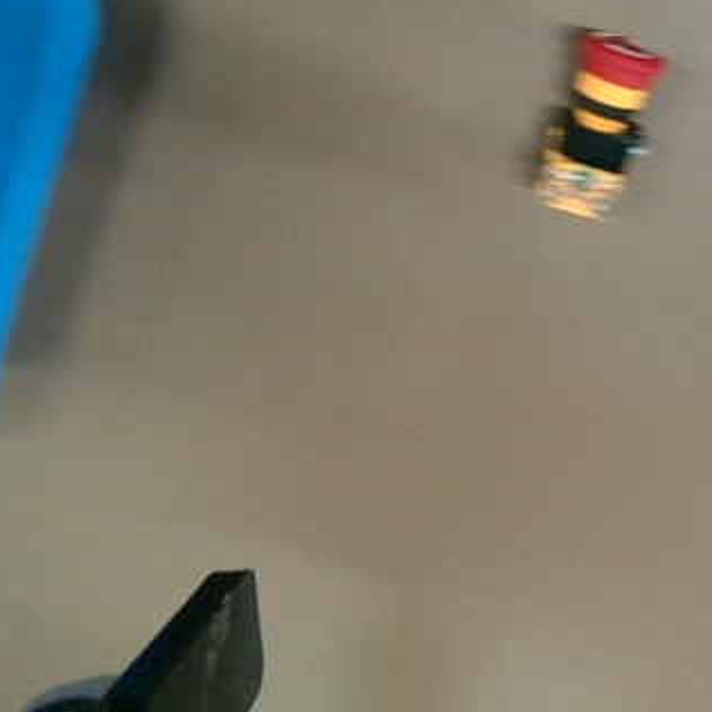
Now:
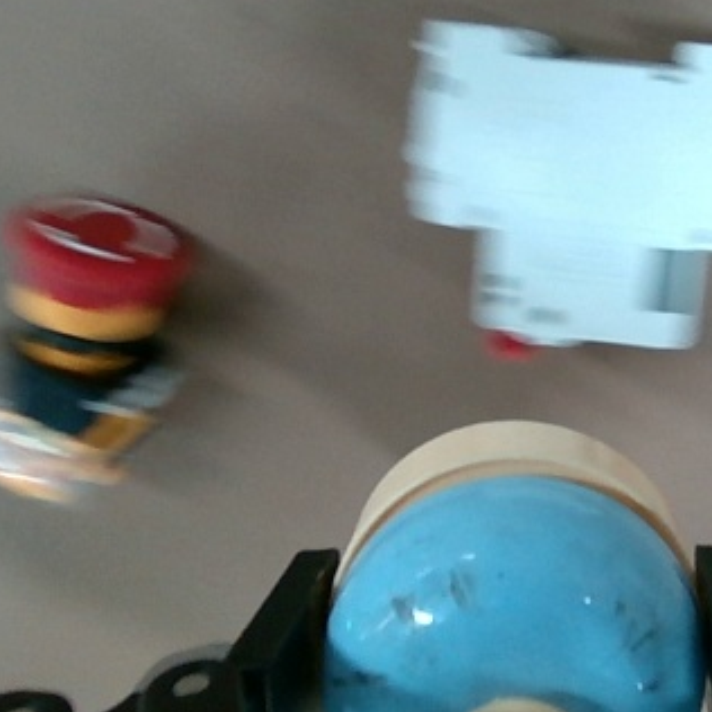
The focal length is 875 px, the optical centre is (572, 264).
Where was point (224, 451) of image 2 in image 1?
[659, 183]
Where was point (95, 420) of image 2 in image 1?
[624, 161]
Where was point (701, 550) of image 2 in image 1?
on the gripper
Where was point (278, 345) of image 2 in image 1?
[697, 109]
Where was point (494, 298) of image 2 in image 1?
out of view
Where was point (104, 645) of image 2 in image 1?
[573, 328]
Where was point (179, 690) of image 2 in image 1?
on the gripper
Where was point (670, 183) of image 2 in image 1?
out of view
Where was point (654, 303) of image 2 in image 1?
out of view
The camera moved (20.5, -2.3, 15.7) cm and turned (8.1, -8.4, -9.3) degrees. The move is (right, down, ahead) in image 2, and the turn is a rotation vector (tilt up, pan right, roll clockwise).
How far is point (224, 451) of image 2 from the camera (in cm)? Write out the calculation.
In image 1: (659, 183)
Lens distortion: small
Corrected for the turn = (659, 183) rotated by (-8.1, 8.4, 9.3) degrees = (793, 332)
Parallax in x = 793 − 224 = 569 px
Pixels from centre = 793 − 572 = 221 px
Depth = (focal length × move right − pixels from centre × move ahead) ÷ parallax = (875 × 20.5 − 221 × 15.7) ÷ 569 = (17937.5 − 3469.7) ÷ 569 = 14467.8 ÷ 569 = 25.4 cm
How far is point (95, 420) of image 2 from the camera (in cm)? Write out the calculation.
In image 1: (624, 161)
Lens distortion: small
Corrected for the turn = (624, 161) rotated by (-8.1, 8.4, 9.3) degrees = (760, 304)
Parallax in x = 760 − 95 = 665 px
Pixels from centre = 760 − 572 = 188 px
Depth = (focal length × move right − pixels from centre × move ahead) ÷ parallax = (875 × 20.5 − 188 × 15.7) ÷ 665 = (17937.5 − 2951.6) ÷ 665 = 14985.9 ÷ 665 = 22.5 cm
